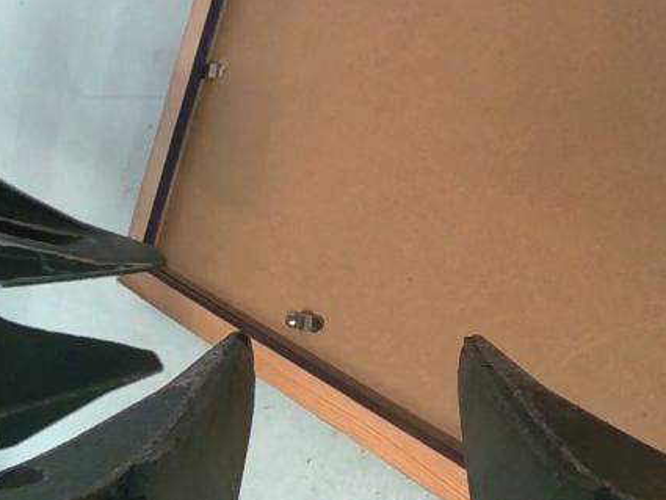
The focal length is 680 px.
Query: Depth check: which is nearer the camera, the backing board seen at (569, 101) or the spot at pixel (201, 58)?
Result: backing board seen at (569, 101)
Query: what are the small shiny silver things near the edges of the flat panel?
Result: they look like small metal fasteners, maybe bolts with nuts.
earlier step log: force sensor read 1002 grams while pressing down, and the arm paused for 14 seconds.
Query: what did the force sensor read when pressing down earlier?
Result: it read 1002 grams.
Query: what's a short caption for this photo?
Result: gripper over a framed brown board
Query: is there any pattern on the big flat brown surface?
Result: no, it's pretty much plain brown with a fine, slightly speckled texture.
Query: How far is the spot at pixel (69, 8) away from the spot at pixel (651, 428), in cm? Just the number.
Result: 47.3
